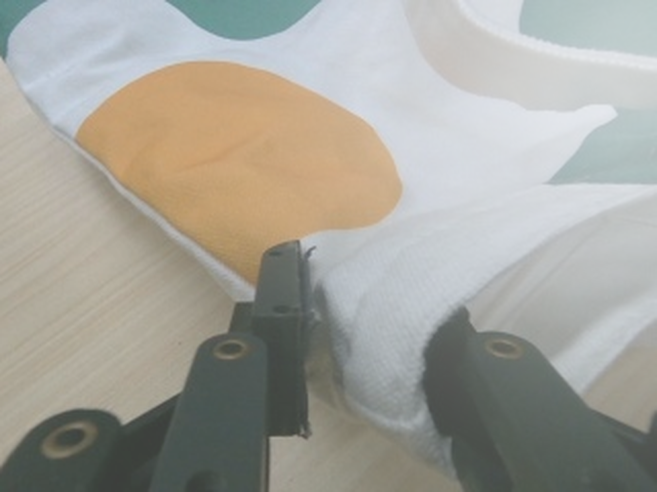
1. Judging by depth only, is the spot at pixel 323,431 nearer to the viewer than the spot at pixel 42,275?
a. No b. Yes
b
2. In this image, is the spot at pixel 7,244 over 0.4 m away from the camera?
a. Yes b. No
b
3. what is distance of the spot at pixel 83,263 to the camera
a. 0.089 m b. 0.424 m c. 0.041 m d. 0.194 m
d
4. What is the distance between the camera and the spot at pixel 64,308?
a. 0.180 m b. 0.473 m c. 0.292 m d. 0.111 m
a
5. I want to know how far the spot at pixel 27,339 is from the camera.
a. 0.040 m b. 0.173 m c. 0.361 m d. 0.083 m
b
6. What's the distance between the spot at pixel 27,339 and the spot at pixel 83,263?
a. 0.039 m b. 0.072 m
a
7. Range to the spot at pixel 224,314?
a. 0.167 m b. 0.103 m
a
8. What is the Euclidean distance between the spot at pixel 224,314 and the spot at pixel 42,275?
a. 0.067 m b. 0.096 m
b
